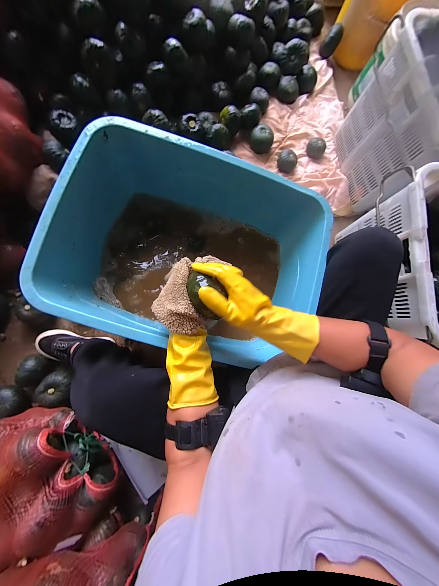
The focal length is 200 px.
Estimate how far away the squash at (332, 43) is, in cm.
83.2
